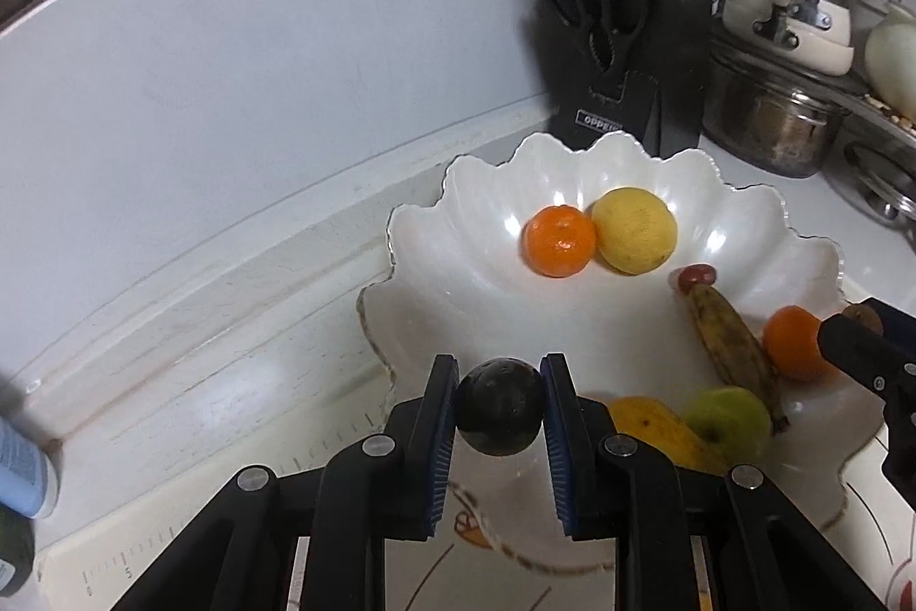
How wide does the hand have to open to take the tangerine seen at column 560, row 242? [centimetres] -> From the image, the width of the tangerine seen at column 560, row 242 is estimated at 4.9 cm.
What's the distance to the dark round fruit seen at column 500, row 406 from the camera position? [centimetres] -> From the lens, the dark round fruit seen at column 500, row 406 is about 10.6 cm away.
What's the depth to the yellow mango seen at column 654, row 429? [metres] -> Along the camera's viewing axis, the yellow mango seen at column 654, row 429 is 0.155 m out.
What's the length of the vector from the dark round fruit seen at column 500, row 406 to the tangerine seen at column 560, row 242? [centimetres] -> Measured point to point, the dark round fruit seen at column 500, row 406 and the tangerine seen at column 560, row 242 are 16.5 cm apart.
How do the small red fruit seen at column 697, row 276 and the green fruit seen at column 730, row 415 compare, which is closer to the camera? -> Comparing the small red fruit seen at column 697, row 276 and the green fruit seen at column 730, row 415, the smaller distance from the camera belongs to the green fruit.
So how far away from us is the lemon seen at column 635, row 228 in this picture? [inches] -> In camera coordinates, the lemon seen at column 635, row 228 has a depth of 9.9 in.
